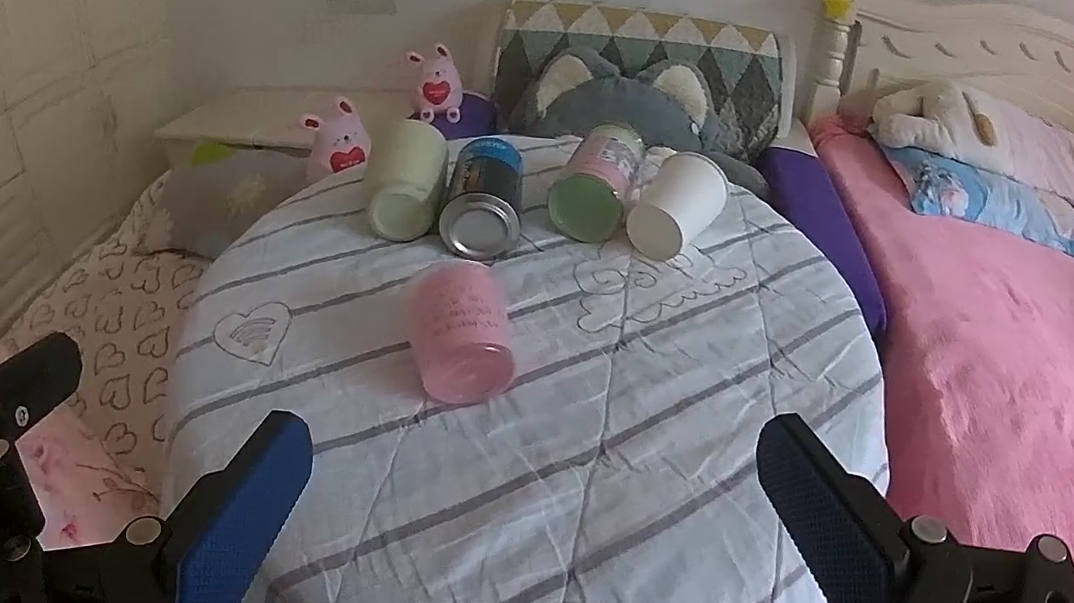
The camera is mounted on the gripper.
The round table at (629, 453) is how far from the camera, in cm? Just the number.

28.4

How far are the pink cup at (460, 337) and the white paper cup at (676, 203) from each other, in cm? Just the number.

22.4

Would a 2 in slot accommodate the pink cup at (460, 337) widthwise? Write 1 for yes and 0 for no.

0

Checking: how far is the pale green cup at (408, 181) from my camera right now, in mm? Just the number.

432

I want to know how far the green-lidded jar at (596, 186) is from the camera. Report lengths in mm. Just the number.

438

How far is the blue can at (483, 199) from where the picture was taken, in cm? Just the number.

41.2

